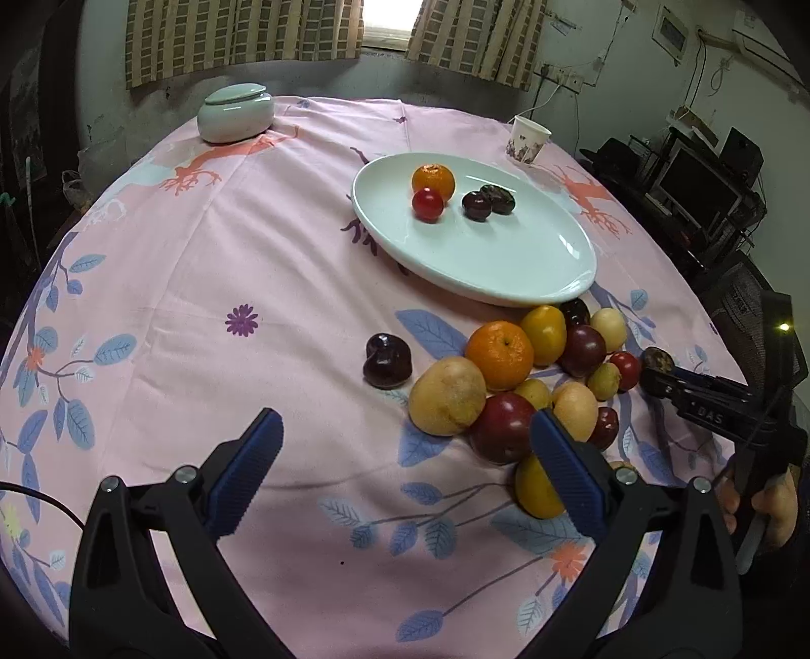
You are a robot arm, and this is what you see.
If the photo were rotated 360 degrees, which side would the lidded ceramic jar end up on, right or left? left
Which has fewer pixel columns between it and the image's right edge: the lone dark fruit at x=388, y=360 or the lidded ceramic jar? the lone dark fruit
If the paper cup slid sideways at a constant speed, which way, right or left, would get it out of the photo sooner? right
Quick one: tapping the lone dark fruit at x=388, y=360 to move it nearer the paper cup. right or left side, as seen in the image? left
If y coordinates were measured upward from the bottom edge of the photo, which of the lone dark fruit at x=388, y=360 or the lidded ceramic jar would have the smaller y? the lone dark fruit
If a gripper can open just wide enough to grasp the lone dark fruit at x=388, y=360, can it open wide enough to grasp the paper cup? no
